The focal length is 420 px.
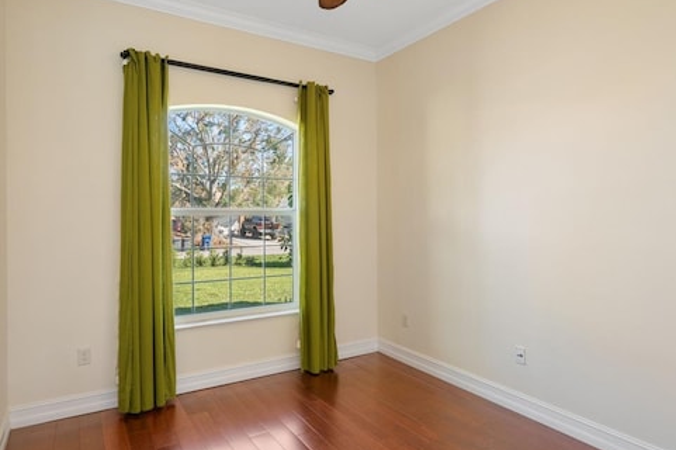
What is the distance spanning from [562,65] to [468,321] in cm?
183

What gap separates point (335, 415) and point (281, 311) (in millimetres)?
1051

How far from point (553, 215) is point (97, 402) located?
10.4 feet

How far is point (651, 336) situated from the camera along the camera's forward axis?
7.58 feet

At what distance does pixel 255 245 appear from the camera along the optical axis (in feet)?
11.5

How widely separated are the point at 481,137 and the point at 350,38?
1.48 meters

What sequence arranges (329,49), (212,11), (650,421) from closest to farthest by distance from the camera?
(650,421)
(212,11)
(329,49)

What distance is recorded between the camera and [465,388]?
3.23 meters

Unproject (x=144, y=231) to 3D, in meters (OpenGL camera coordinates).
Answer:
(-1.30, -0.04, -2.68)

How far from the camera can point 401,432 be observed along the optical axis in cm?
258

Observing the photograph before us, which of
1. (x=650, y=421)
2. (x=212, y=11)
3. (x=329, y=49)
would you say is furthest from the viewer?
(x=329, y=49)

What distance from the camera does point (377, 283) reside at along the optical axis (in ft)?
13.4

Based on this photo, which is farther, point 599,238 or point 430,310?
point 430,310

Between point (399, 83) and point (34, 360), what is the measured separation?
11.5ft

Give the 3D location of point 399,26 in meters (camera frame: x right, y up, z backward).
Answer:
(0.50, 1.64, -3.47)

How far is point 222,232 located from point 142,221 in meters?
0.75

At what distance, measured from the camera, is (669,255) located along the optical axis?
7.35 feet

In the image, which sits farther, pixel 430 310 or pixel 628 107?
pixel 430 310

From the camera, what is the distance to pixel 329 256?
3.56 metres

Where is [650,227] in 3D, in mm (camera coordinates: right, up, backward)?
(1591, -7, -2296)

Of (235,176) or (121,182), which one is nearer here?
(121,182)

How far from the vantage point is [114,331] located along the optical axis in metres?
2.74

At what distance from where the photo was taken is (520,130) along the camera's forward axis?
2864 mm
